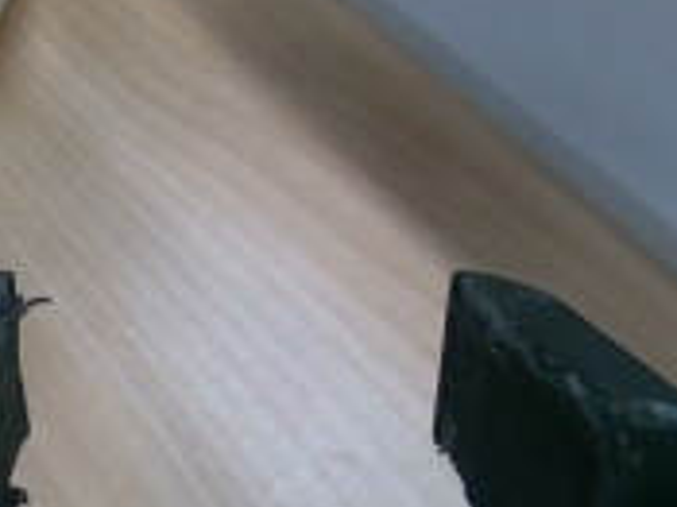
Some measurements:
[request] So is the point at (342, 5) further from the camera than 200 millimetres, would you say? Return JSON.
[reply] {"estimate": true}
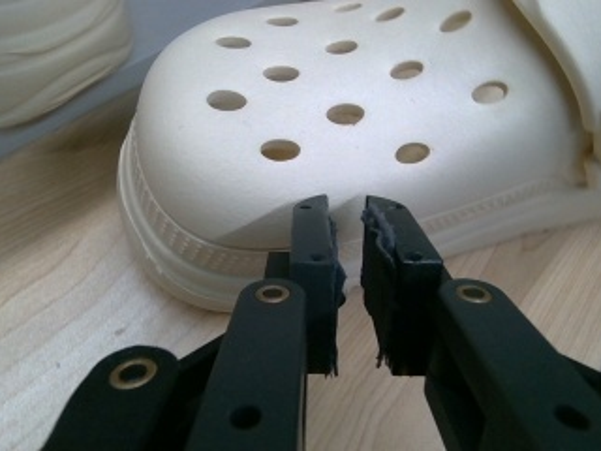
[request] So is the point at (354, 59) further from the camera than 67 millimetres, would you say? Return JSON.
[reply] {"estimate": true}
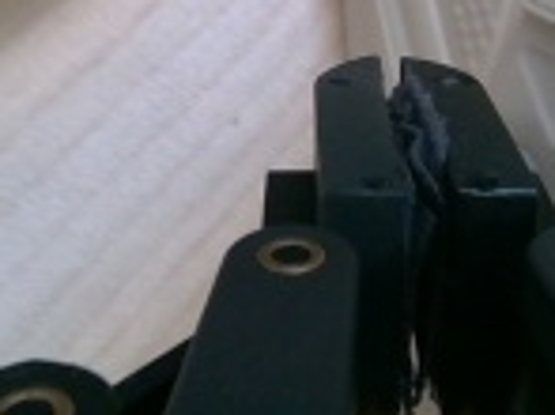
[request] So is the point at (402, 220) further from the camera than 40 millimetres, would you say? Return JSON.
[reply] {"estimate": true}
